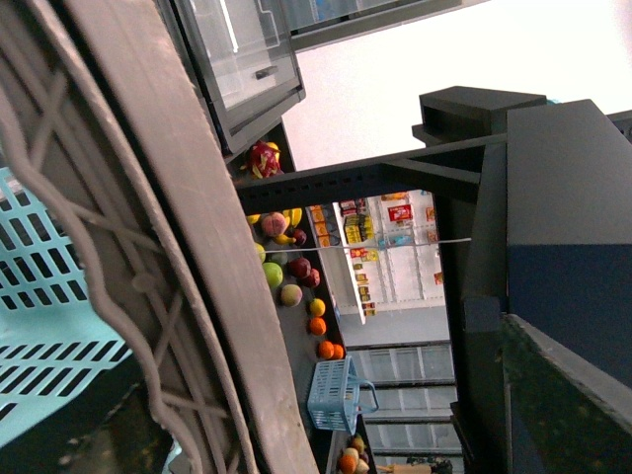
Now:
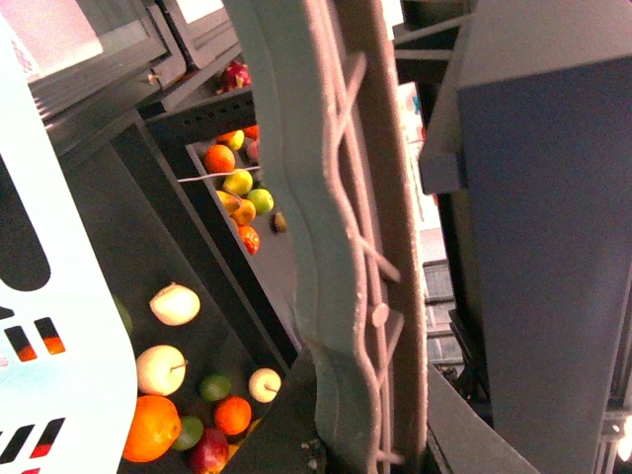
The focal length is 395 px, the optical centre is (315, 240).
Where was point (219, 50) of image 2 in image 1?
[251, 135]
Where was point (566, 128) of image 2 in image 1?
[609, 294]
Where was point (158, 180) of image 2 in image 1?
hidden
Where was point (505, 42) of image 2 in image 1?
[544, 197]
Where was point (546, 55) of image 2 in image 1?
[588, 223]
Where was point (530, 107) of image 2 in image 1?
[576, 271]
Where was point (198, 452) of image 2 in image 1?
out of view
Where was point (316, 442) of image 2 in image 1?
on the gripper
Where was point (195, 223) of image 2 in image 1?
hidden
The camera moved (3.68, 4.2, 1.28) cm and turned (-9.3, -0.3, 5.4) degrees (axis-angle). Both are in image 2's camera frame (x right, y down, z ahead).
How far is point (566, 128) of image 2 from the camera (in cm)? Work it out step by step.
Match in image 1: (609, 294)
Lens distortion: small
With the camera's turn undone = (609, 294) rotated by (9.3, 0.3, -5.4) degrees = (612, 202)
Disparity in y = 202 − 128 = 74 px
Pixels from centre = 202 − 240 = -38 px
Depth = (focal length × move down − pixels from centre × move ahead) / disparity = (395 × 4.2 − (-38) × 1.28) / 74 = (1659 − (-48.64)) / 74 = 1707.64 / 74 = 23.1 cm
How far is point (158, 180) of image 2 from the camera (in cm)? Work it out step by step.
Match in image 1: hidden, so can't triangulate
Estimated depth ≈ 74.4 cm
